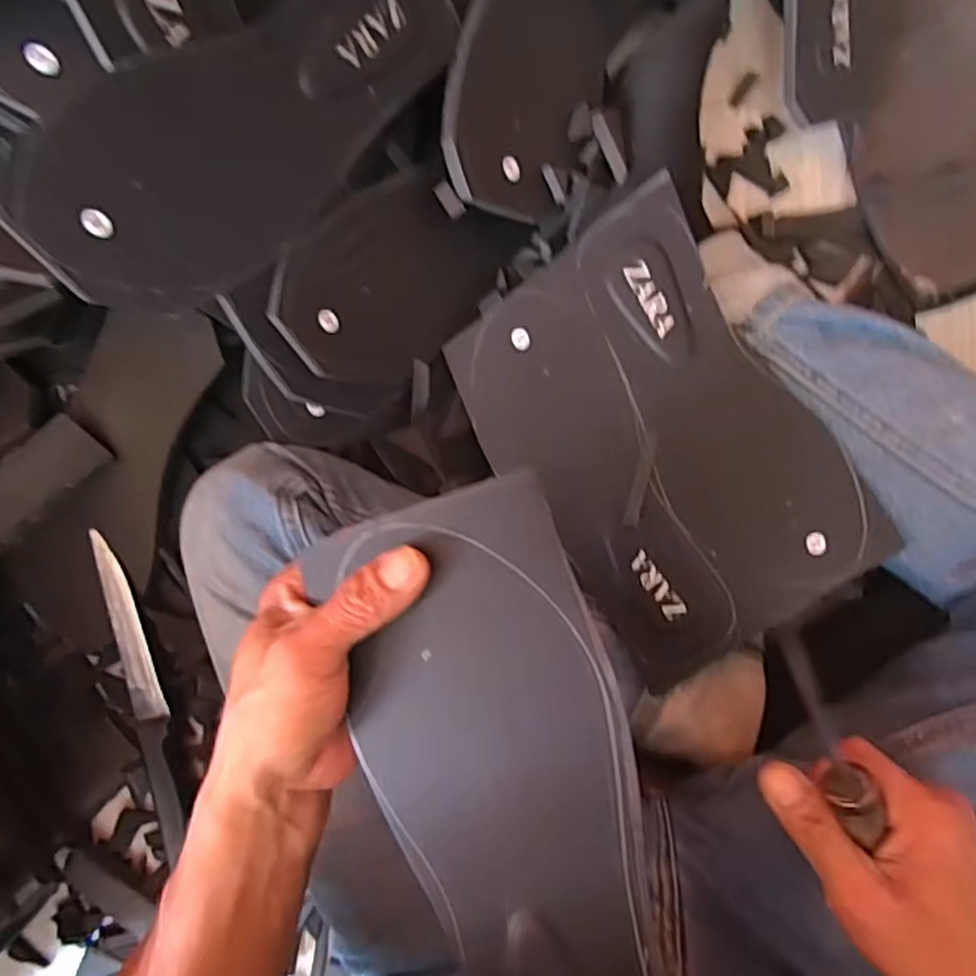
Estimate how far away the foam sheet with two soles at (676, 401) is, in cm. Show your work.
Opposite edges: (543, 265), (778, 629)
True size ≈ 26.9 cm
Size in the image = √((778 − 543)² + (629 − 265)²) = 433 px
Focal length ≈ 670 px
Depth = focal length × true size / size in the image = 670 × 26.9 / 433 = 41.6 cm
